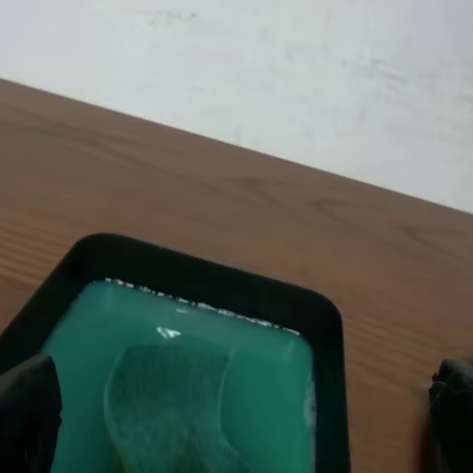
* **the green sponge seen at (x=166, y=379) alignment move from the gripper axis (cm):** 4.5 left, 12.6 down
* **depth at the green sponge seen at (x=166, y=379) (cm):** 26.2
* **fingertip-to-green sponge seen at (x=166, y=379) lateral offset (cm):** 4.5 left
